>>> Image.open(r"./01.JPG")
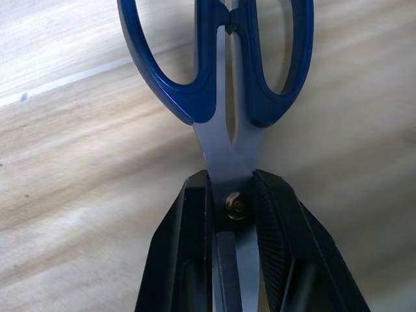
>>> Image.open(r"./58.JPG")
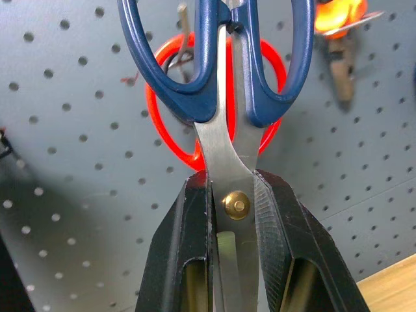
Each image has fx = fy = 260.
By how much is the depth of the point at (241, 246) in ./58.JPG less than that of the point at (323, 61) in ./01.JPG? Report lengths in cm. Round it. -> 3
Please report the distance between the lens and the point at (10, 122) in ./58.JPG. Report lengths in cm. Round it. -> 21
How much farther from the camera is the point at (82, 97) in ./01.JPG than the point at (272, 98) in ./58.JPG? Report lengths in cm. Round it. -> 3
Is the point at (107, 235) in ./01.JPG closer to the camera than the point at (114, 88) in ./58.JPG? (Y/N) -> Y
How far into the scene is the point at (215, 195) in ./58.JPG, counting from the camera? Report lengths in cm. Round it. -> 9
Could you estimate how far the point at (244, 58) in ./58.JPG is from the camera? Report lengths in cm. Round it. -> 9
